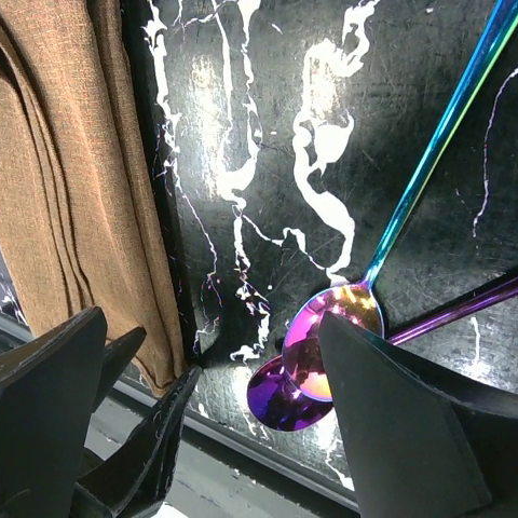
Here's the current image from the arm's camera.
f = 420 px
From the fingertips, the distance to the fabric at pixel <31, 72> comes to six inches.
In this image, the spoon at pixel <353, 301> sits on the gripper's right.
